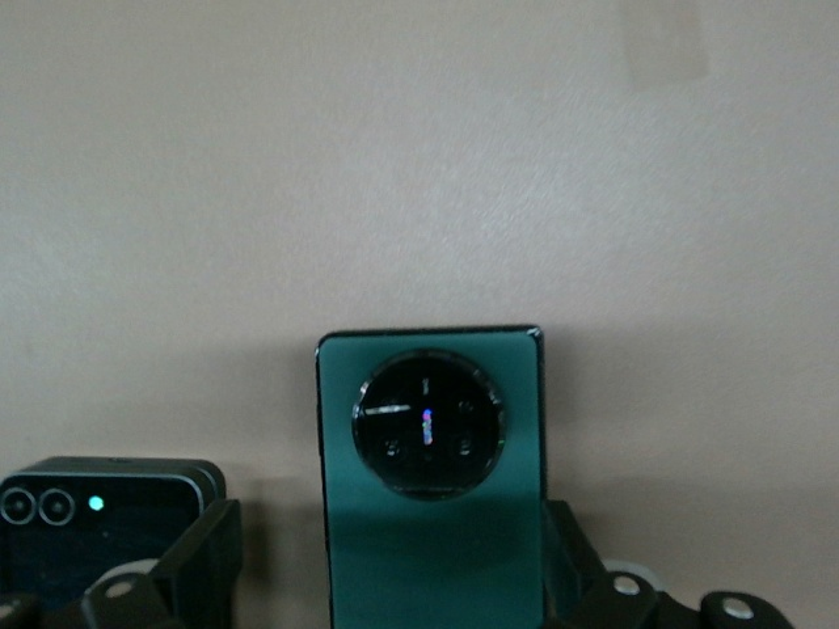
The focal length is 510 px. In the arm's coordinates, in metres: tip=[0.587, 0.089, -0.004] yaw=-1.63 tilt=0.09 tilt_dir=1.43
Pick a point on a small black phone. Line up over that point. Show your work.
Small black phone: at (112, 514)
Where the gripper would land: (391, 512)
Error right in the picture ≈ -0.088 m
Error up in the picture ≈ 0.003 m
Picture right, in the arm's axes = (cos(yaw), sin(yaw)) = (cos(-1.63), sin(-1.63)) = (-0.059, -0.998)
Picture up, in the arm's axes = (-sin(yaw), cos(yaw)) = (0.998, -0.059)
Move = error right · picture right + error up · picture up = -0.088 · (-0.059, -0.998) + 0.003 · (0.998, -0.059) = (0.008, 0.088) m
New position = tip + move = (0.587, 0.089) + (0.008, 0.088) = (0.595, 0.177) m
Length of the move = √(0.008² + 0.088²) = 0.088 m
Already lined up (within 0.02 m)? 0.088 ≥ 0.02, so no
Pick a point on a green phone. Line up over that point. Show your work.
Green phone: at (433, 524)
Where the gripper would land: (391, 512)
Error right in the picture ≈ 0.015 m
Error up in the picture ≈ 0.005 m (measured in the arm's xy plane; from this camera angle, the point appears below the landing spot)
Picture right, in the arm's axes = (cos(yaw), sin(yaw)) = (cos(-1.63), sin(-1.63)) = (-0.059, -0.998)
Picture up, in the arm's axes = (-sin(yaw), cos(yaw)) = (0.998, -0.059)
Move = error right · picture right + error up · picture up = 0.015 · (-0.059, -0.998) + 0.005 · (0.998, -0.059) = (0.004, -0.015) m
New position = tip + move = (0.587, 0.089) + (0.004, -0.015) = (0.591, 0.074) m
Length of the move = √(0.004² + (-0.015)²) = 0.016 m
Already lined up (within 0.02 m)? 0.016 < 0.02, so yes
